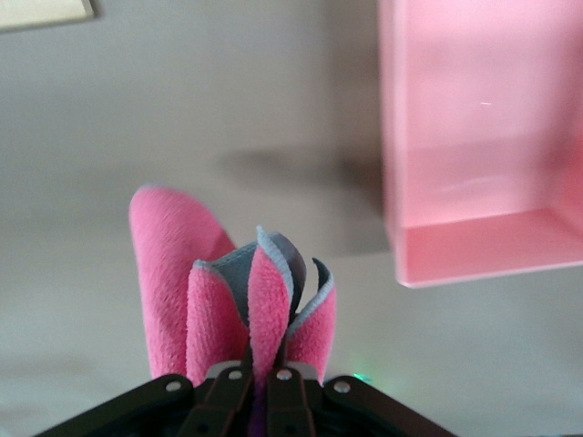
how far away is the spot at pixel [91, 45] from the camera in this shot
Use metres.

0.352m

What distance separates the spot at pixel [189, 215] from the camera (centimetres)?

24.2cm

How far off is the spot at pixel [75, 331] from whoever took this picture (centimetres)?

57.7cm

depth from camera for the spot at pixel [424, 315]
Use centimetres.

57.3cm

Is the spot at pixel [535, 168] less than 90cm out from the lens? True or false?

True

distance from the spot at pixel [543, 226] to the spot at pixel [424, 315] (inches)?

8.9in

